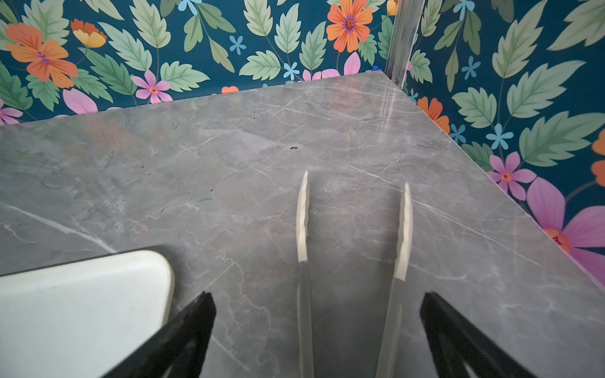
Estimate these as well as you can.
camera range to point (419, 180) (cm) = 23.8
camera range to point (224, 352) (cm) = 14.5
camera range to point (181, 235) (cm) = 20.3
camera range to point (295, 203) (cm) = 22.4
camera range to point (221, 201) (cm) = 22.8
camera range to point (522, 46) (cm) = 23.8
